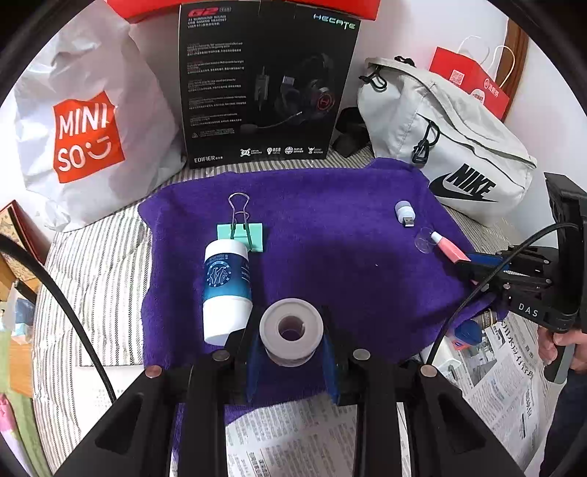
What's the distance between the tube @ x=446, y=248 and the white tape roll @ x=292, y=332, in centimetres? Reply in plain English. Looks like 19.0 centimetres.
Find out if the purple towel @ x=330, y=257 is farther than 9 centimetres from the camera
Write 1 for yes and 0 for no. 1
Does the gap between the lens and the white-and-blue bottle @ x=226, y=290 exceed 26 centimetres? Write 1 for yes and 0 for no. 0
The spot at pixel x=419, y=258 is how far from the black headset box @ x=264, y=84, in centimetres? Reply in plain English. It comes to 27.4 centimetres.
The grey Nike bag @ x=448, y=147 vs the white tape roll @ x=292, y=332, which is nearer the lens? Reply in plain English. It looks like the white tape roll is nearer.
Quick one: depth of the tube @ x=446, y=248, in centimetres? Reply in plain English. Depth: 19.7 centimetres.
